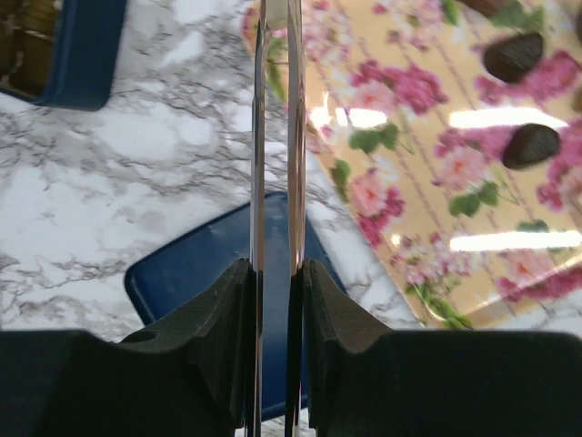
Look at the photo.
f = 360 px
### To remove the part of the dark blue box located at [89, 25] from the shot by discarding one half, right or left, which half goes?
left

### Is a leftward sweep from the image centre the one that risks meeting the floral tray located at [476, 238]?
no

